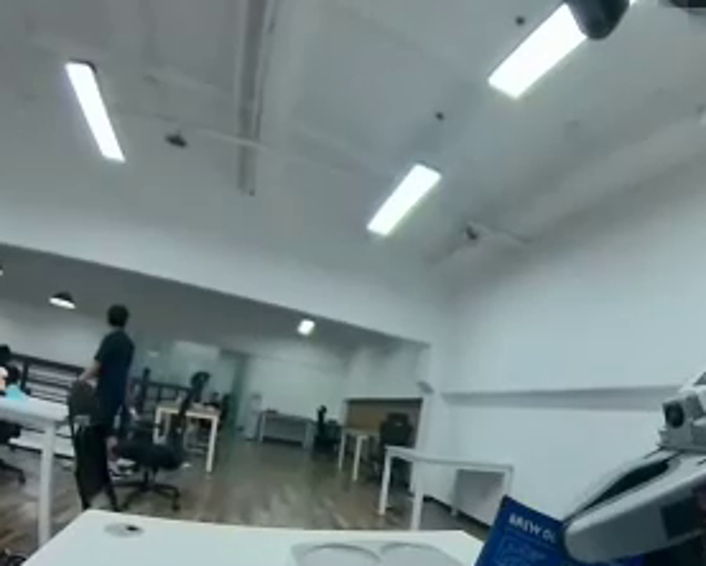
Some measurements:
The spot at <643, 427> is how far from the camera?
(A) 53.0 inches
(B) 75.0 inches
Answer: B
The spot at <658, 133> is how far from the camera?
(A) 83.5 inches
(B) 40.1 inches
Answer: A
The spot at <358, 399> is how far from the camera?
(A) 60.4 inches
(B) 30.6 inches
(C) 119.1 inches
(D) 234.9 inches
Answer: D
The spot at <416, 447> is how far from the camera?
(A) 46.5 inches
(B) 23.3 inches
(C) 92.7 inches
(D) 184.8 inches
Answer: D
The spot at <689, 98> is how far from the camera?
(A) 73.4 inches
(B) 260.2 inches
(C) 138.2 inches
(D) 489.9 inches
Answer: A
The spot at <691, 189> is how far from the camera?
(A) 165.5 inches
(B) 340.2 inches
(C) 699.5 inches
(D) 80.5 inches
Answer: D
